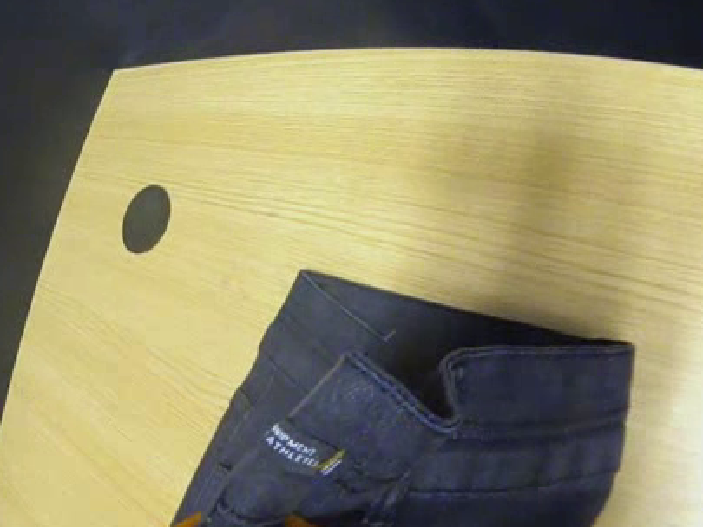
does the spot at pixel (198,264) sit further than 19 inches away from the lens
Answer:
no
Check whether the distance from the camera to the spot at pixel (179,375) is below 6.4 inches.
Answer:
no
In this picture, how far from the camera is the spot at pixel (625,227)? Report lengths in inches.
Answer:
About 8.6 inches from the camera.
At what distance from the camera does the spot at pixel (670,468) appear? Report lengths in inches.
Answer:
7.1 inches from the camera.
